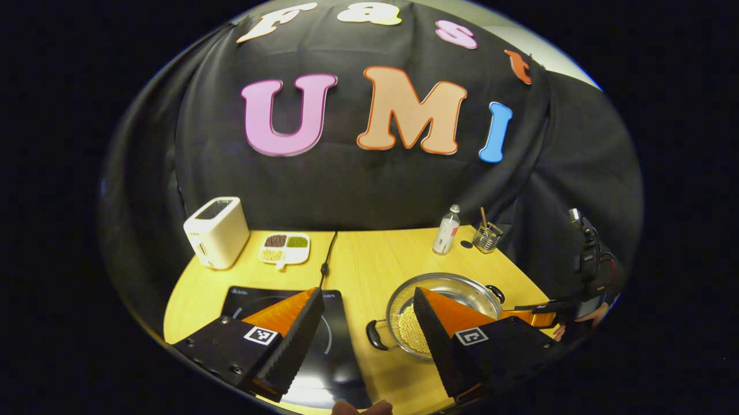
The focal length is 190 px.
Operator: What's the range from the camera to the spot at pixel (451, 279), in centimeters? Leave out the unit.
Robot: 38.2
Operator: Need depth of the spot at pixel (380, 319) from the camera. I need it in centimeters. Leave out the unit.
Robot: 33.6
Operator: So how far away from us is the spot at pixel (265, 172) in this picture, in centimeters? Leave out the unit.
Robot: 49.7
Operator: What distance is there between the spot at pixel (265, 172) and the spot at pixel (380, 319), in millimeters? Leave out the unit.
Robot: 557
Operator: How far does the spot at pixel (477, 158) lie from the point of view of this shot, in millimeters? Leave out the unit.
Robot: 584
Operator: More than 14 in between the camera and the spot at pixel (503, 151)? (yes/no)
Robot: Yes
